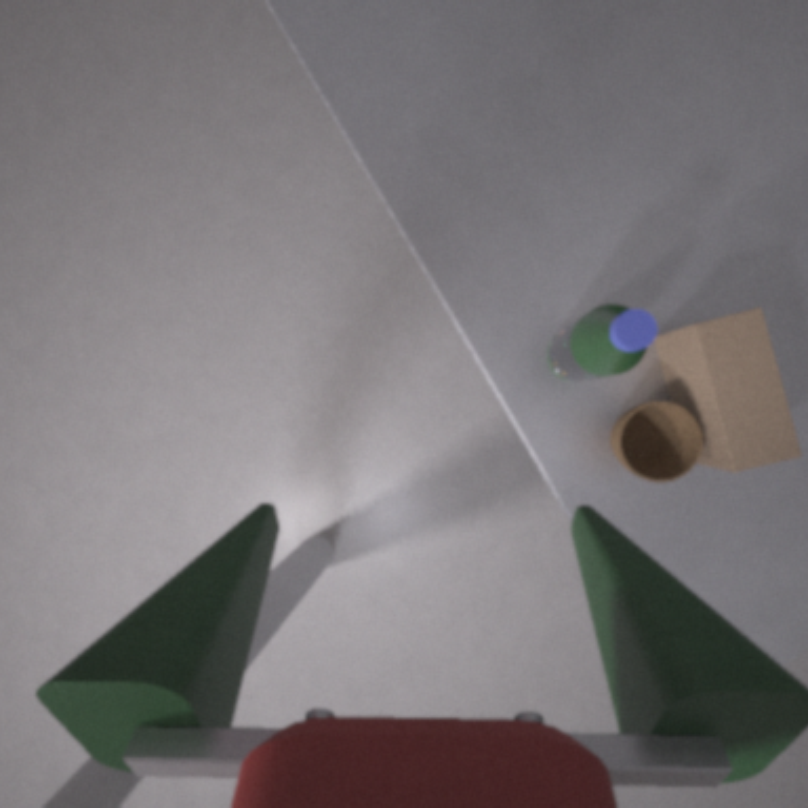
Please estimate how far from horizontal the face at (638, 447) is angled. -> 1°.
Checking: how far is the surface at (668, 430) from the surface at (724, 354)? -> 11 cm.
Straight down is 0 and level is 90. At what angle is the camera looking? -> 6°.
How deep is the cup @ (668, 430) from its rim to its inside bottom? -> 6 cm.
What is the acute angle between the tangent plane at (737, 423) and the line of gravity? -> 90°.
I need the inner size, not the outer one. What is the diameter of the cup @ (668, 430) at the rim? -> 7 cm.
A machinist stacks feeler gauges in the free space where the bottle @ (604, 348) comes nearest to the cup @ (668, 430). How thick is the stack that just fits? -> 4 cm.
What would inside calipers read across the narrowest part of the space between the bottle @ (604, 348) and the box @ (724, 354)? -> 6 cm.
